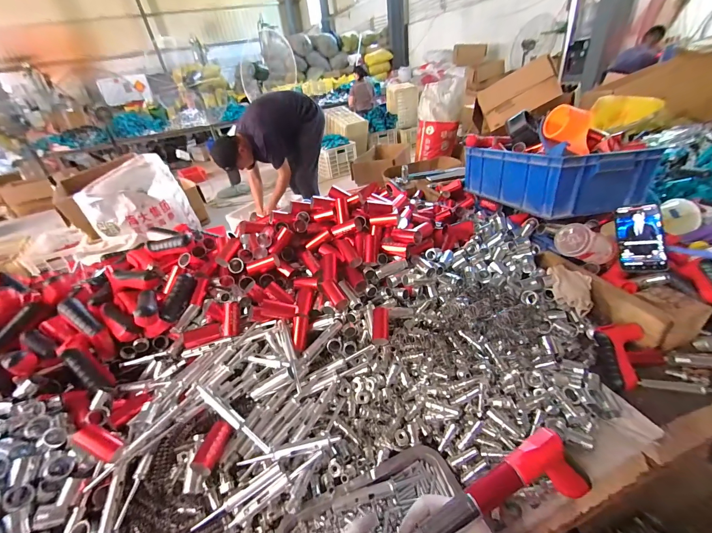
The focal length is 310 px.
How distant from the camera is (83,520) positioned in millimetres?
424

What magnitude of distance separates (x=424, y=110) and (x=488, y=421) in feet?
8.588

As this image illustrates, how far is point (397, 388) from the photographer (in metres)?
0.545

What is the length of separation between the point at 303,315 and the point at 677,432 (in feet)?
2.073

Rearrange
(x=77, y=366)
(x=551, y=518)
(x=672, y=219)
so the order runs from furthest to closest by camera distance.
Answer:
(x=672, y=219)
(x=77, y=366)
(x=551, y=518)

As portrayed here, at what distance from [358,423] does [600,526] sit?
0.816 metres

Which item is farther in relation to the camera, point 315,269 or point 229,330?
point 315,269

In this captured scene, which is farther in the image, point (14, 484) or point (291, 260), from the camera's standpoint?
point (291, 260)

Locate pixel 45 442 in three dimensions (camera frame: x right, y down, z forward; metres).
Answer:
(-0.461, 0.261, 0.461)

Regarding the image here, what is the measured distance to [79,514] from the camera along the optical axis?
0.430 meters

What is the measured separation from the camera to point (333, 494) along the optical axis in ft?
1.439

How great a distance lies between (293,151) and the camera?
2.057 m

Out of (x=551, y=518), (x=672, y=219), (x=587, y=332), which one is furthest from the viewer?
(x=672, y=219)

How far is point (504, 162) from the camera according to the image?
0.843m

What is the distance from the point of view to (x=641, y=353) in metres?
0.602

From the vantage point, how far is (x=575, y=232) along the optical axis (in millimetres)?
628

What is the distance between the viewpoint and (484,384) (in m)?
0.518

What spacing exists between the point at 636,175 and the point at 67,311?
4.077 ft

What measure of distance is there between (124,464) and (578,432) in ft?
2.254

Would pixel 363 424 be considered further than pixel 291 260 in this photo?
No

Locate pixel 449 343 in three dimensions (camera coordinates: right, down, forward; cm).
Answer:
(17.1, 14.0, 56.8)

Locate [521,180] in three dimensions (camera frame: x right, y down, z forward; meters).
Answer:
(0.424, -0.220, 0.797)

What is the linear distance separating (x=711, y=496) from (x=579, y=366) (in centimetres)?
47.9
